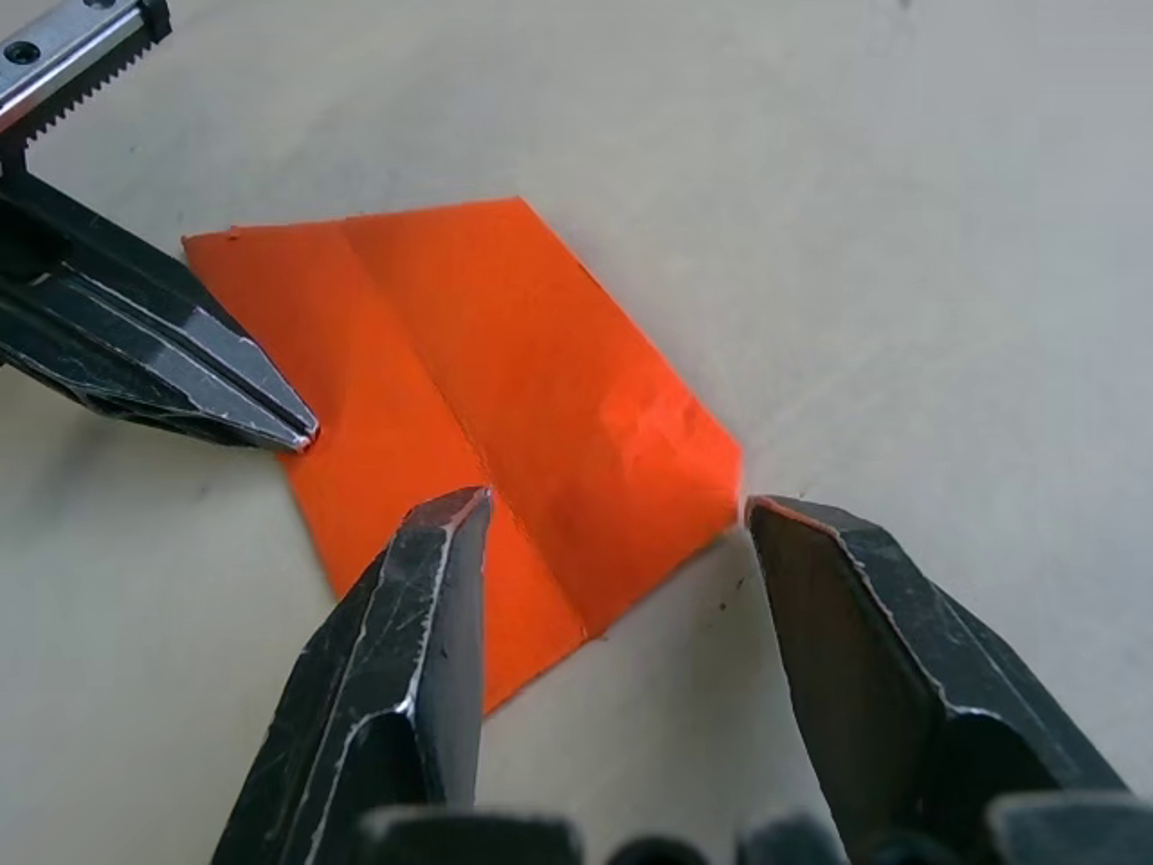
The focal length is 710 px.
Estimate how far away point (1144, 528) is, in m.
0.097
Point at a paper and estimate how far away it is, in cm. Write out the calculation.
Position in the image: (458, 355)
Edge pixels: (303, 512), (588, 272)
Apparent span = sqrt((588 - 303)^2 + (512 - 272)^2) = 373 px
Physical span: about 7.2 cm
Distance from the camera = focal length * physical span / apparent span = 710 * 7.2 / 373 = 13.7 cm
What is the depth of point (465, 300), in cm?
14.6
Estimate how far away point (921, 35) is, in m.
0.143
